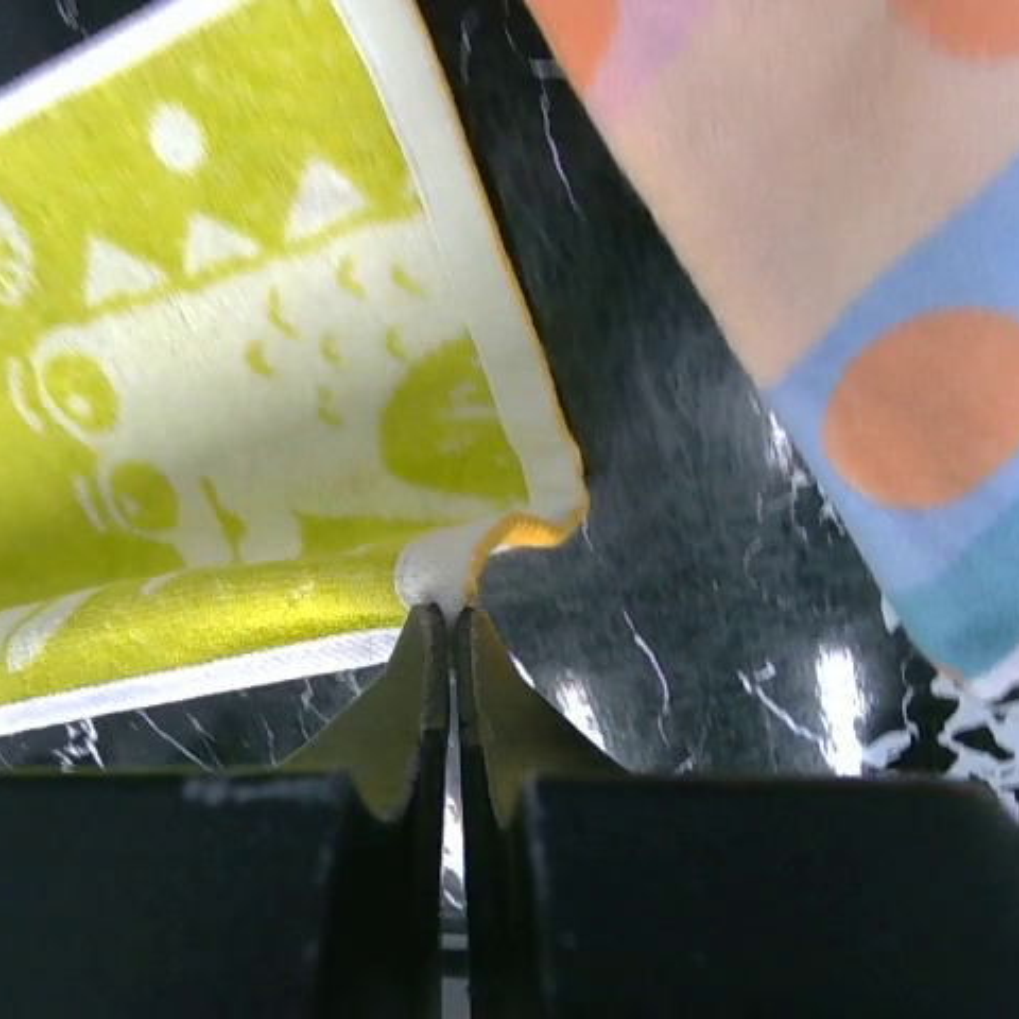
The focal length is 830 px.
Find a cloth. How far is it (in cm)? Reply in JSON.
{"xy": [164, 391], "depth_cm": 23.8}
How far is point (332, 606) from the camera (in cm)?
17.0
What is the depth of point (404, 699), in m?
0.100
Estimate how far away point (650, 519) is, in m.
0.221
